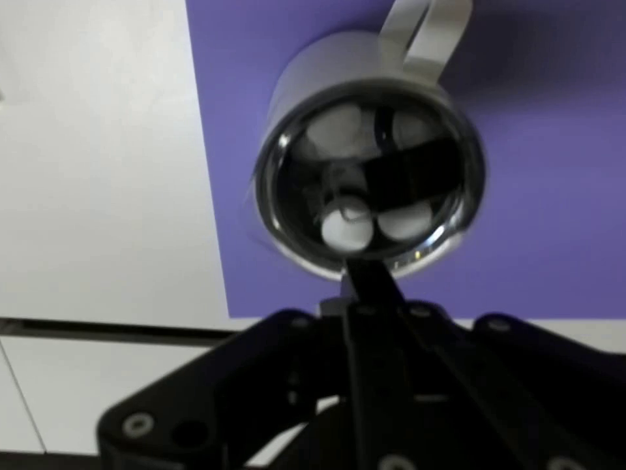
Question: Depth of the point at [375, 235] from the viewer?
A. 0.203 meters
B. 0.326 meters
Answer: A

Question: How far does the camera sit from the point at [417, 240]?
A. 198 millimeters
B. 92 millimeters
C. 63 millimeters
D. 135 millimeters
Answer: A

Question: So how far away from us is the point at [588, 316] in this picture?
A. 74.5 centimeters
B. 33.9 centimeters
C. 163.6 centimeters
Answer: B

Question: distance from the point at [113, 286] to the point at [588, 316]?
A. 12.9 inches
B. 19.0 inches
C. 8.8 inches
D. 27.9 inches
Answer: A

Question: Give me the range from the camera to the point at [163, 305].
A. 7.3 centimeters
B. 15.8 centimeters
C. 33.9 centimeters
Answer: C

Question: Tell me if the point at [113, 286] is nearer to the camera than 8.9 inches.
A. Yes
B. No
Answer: B

